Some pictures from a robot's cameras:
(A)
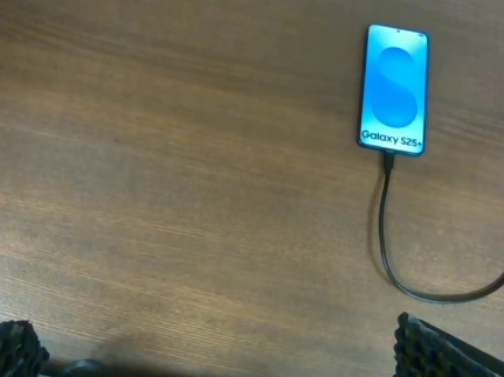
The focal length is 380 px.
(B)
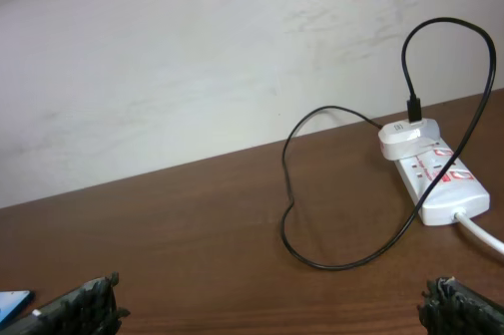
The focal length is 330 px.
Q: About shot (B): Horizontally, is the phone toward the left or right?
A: left
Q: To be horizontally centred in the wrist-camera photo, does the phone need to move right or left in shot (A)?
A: left
